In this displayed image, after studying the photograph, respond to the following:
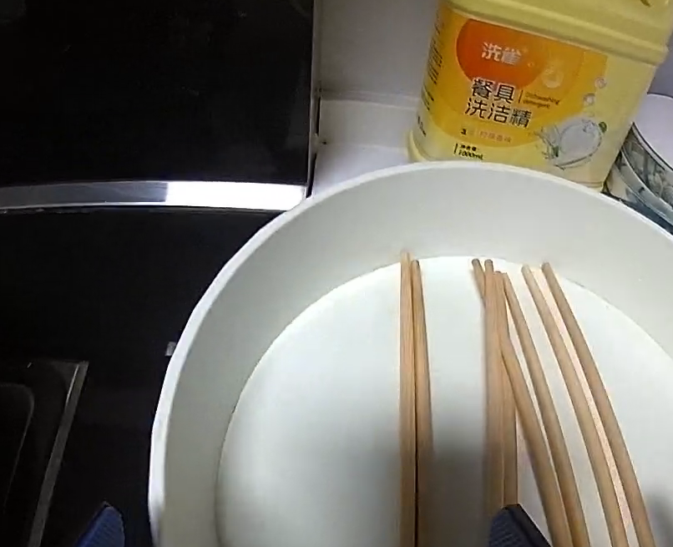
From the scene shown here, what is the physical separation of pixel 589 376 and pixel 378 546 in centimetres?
13.8

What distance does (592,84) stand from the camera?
254mm

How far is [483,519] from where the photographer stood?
18.5cm

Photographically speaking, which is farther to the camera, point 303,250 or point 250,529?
point 303,250

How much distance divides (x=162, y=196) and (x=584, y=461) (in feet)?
0.97

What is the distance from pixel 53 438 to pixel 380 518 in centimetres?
16.1

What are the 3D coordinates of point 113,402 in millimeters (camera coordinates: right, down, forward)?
(-111, 61, 233)

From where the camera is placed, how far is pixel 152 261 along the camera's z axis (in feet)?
0.97

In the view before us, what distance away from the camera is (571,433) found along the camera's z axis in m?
0.21

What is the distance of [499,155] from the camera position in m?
0.29

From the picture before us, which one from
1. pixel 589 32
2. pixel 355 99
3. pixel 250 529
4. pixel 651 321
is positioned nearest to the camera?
pixel 250 529

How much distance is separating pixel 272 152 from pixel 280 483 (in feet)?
0.67

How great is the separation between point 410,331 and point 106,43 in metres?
0.23

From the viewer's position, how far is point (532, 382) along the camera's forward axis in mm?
232

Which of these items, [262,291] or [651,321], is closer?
[262,291]

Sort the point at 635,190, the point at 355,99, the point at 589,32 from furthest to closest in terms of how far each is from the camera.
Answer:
1. the point at 355,99
2. the point at 635,190
3. the point at 589,32

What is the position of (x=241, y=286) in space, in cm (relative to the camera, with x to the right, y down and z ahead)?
(-3.6, 0.5, 19.2)

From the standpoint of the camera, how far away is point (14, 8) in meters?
0.23

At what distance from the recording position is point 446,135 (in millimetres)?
293

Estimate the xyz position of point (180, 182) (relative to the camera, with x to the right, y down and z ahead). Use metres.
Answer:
(-0.103, -0.064, 0.331)

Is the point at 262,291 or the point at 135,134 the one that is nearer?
the point at 262,291

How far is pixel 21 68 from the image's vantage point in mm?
259

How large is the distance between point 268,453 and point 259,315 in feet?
0.19
